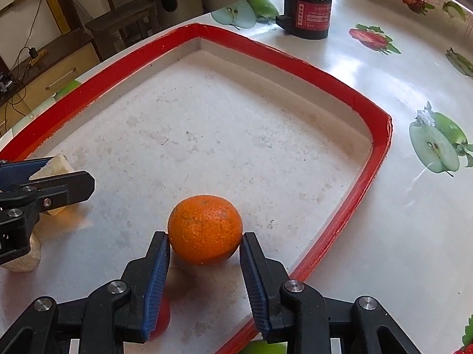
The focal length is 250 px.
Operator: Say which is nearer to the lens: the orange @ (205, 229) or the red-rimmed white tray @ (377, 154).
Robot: The orange.
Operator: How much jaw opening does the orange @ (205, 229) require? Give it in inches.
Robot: About 1.3 in.
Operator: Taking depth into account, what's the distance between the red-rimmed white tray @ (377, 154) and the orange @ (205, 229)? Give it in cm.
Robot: About 11.4 cm.
